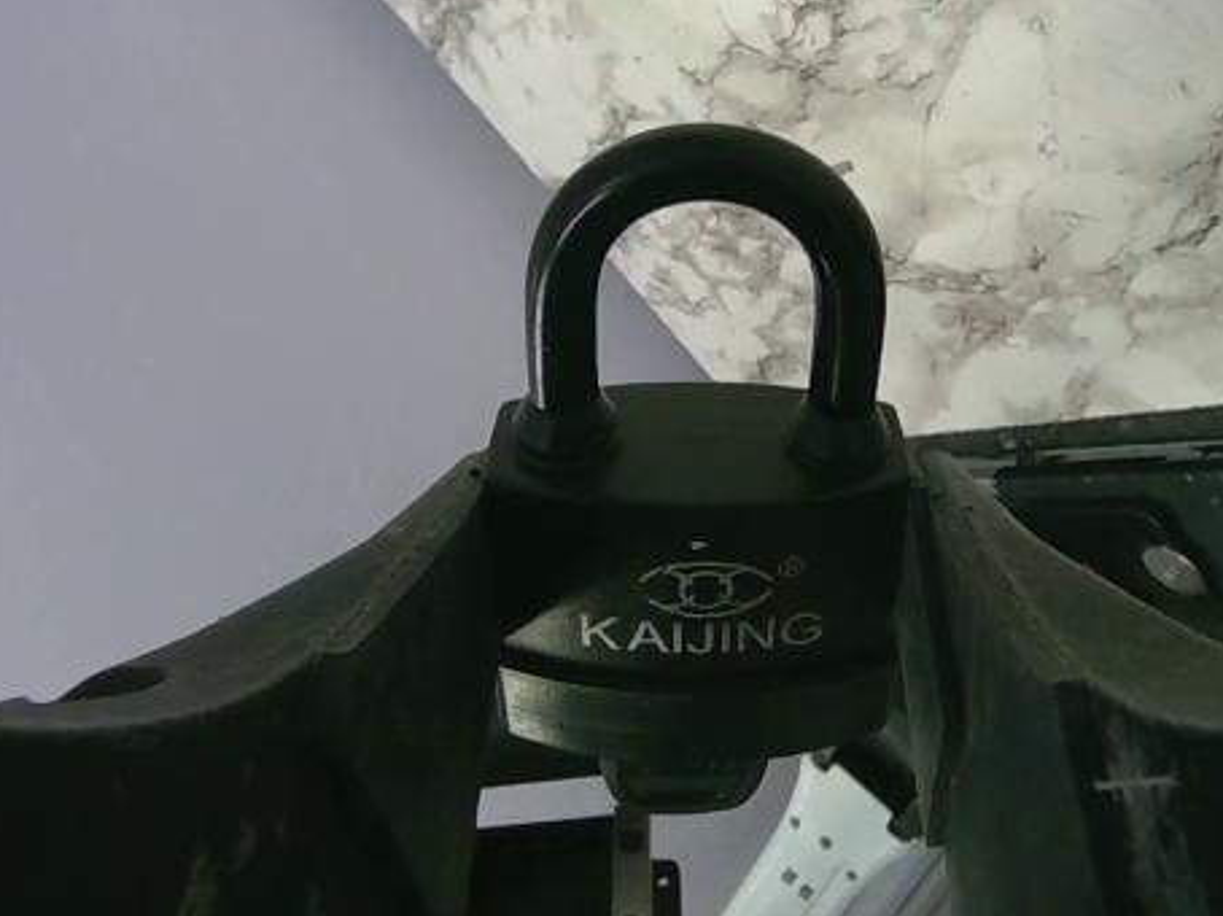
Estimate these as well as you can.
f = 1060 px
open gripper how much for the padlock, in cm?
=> 5.2 centimetres.
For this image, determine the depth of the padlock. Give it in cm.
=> 12.5 centimetres.
